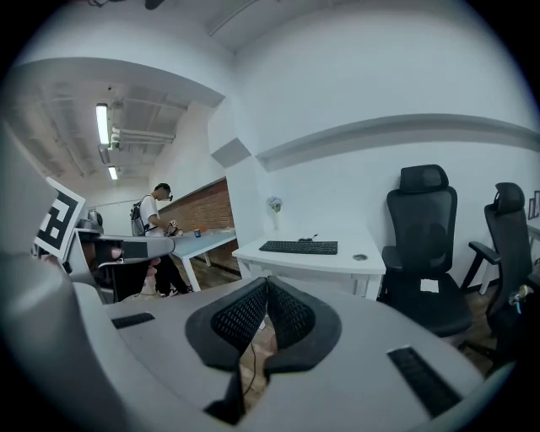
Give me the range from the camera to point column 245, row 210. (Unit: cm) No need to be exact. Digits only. 120
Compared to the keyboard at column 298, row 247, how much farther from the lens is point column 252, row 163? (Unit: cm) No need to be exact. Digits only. 39
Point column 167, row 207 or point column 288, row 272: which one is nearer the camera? point column 288, row 272
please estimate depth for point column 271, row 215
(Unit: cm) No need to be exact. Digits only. 119
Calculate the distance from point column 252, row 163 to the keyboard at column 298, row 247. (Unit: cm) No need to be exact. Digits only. 80
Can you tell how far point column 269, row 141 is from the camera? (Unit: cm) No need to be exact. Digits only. 97
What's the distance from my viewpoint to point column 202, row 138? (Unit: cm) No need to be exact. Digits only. 154
